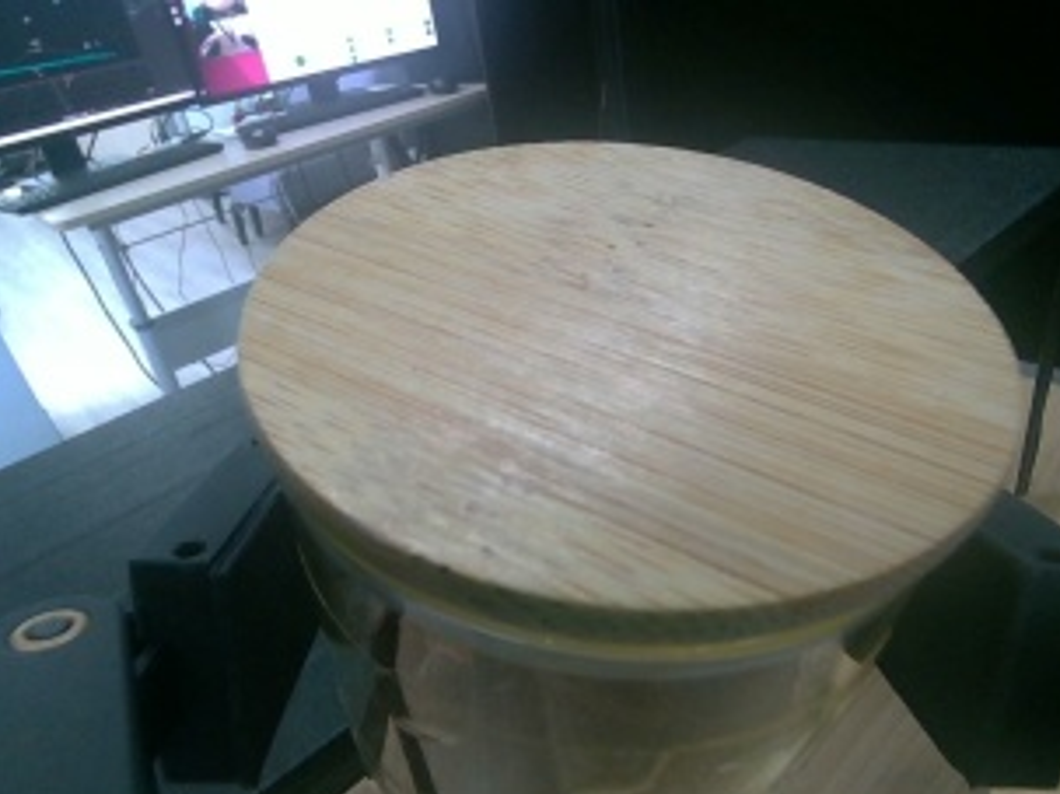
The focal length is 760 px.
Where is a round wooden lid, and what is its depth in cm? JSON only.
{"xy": [634, 393], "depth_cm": 6.4}
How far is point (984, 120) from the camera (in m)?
0.870
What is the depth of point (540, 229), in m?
0.084
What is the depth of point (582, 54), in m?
1.525
